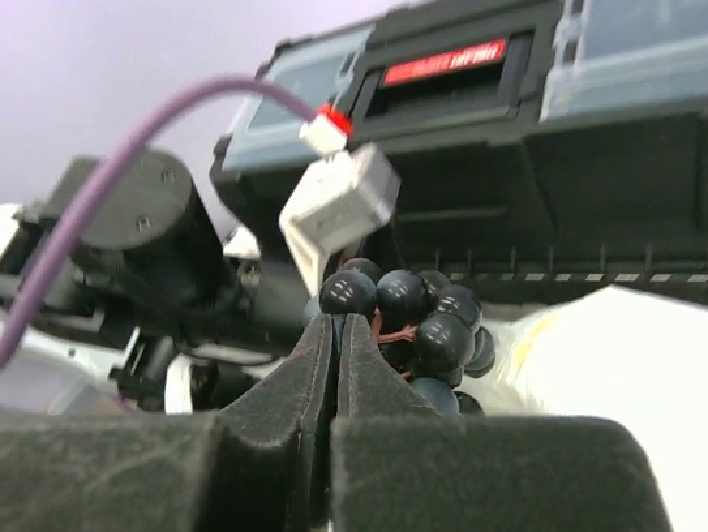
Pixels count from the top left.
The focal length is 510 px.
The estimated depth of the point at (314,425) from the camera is 3.1 inches.
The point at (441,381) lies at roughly 6.1 inches from the camera.
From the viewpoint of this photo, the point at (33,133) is 22.9 inches away.
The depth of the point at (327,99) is 15.4 inches.
